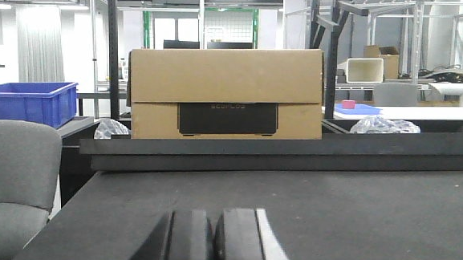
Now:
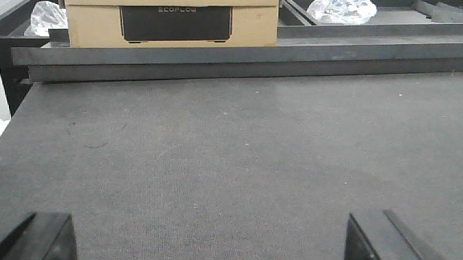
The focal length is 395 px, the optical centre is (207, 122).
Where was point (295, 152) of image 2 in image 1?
[350, 225]
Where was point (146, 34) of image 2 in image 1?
[199, 128]
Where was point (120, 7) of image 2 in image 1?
[178, 104]
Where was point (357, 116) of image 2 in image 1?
[413, 201]
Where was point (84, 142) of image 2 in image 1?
[137, 213]
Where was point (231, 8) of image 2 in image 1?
[277, 105]
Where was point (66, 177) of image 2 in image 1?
[119, 237]
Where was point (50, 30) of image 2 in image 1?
[112, 135]
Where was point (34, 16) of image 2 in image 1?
[98, 131]
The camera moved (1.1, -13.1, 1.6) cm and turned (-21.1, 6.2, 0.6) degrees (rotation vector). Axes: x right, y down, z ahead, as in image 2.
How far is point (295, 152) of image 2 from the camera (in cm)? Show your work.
Same point in image 1: (350, 225)
Lens distortion: small
Without the rotation = (350, 225) rotated by (21.1, -6.2, -0.6) degrees = (300, 75)
Parallax in y = 75 − 152 = -77 px
Pixels from centre = 75 − 122 = -47 px
Depth = (focal length × move down − pixels from centre × move ahead) ÷ parallax = (395 × (-13.1) − (-47) × 1.6) ÷ (-77) = (-5174.5 − (-75.2)) ÷ (-77) = -5099.3 ÷ (-77) = 66.2 cm
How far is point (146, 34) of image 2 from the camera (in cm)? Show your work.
Same point in image 1: (199, 128)
Lens distortion: small
Without the rotation = (199, 128) rotated by (21.1, -6.2, -0.6) degrees = (153, -24)
Parallax in y = -24 − 34 = -58 px
Pixels from centre = -24 − 122 = -146 px
Depth = (focal length × move down − pixels from centre × move ahead) ÷ parallax = (395 × (-13.1) − (-146) × 1.6) ÷ (-58) = (-5174.5 − (-233.6)) ÷ (-58) = -4940.9 ÷ (-58) = 85.2 cm
